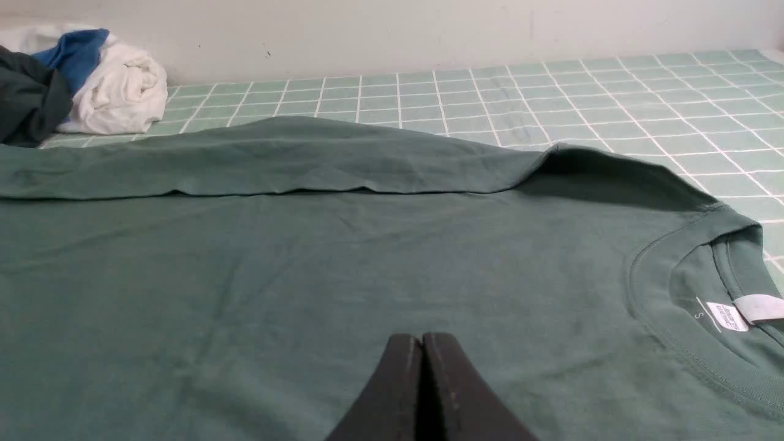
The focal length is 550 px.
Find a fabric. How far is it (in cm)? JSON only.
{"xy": [71, 57], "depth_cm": 69.8}
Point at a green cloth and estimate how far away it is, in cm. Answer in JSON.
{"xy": [224, 258], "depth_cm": 41.2}
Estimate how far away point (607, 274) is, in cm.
37.4
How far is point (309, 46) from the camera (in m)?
0.76
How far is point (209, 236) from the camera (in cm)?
43.8
